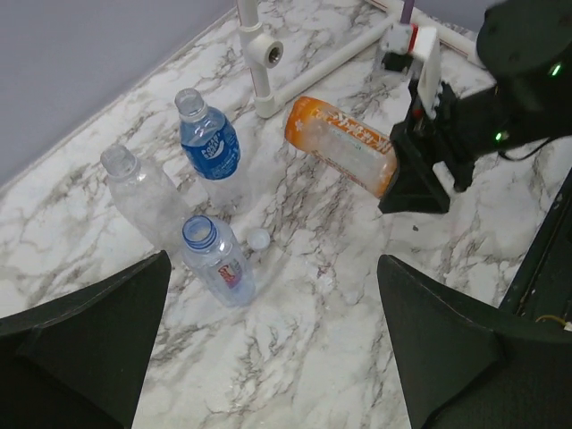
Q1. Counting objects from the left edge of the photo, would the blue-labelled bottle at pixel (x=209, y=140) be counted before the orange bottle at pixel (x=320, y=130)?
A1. Yes.

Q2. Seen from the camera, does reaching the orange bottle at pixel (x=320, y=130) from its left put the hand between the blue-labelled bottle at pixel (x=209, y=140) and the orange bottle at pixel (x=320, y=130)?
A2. Yes.

